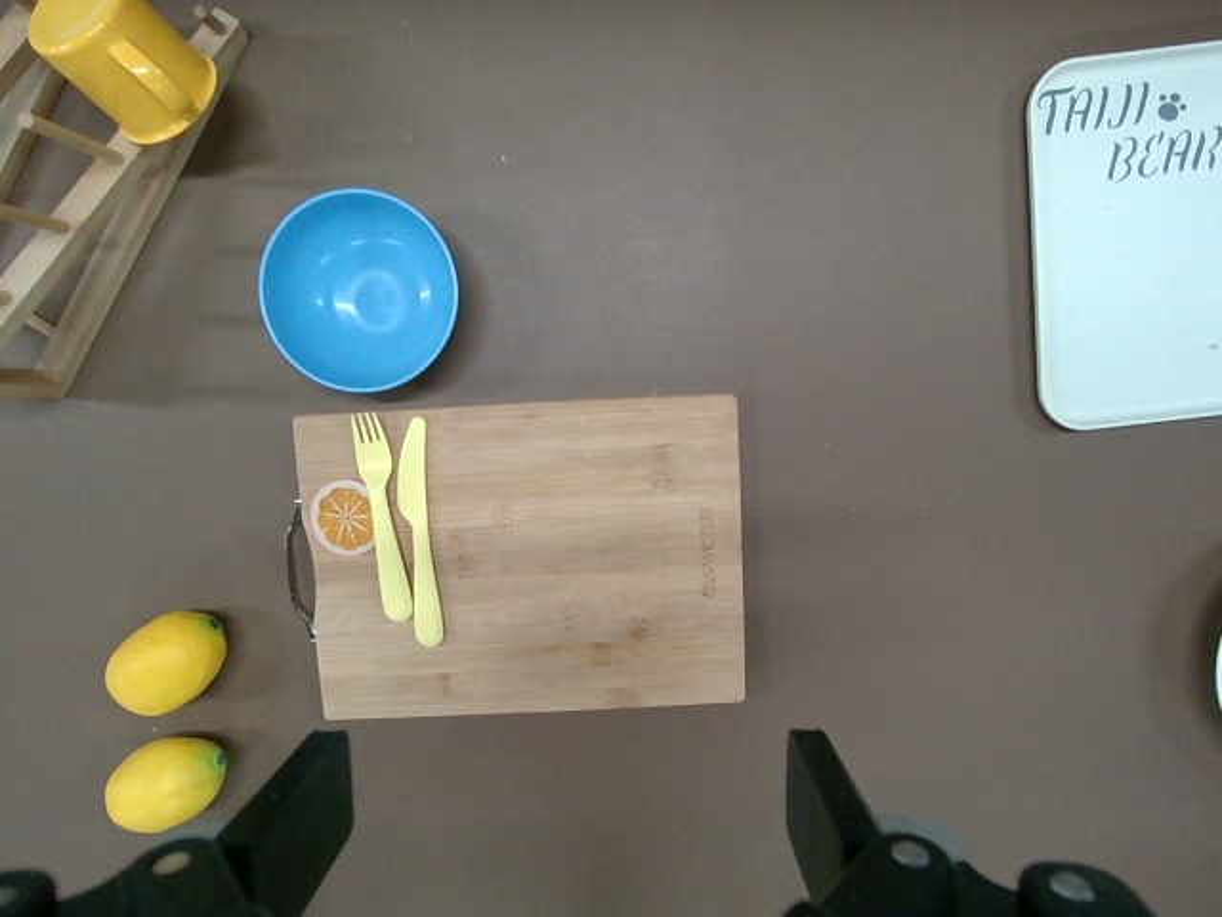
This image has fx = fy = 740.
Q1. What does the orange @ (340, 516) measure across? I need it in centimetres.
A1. approx. 4.5 cm

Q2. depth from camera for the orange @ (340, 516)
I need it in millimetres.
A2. approx. 550 mm

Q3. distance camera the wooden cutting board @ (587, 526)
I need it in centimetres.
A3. approx. 55.4 cm

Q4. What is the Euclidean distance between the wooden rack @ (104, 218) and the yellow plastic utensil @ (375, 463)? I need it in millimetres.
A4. approx. 235 mm

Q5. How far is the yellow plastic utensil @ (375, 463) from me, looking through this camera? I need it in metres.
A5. approx. 0.543 m

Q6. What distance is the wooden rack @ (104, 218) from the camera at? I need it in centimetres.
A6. approx. 48.3 cm

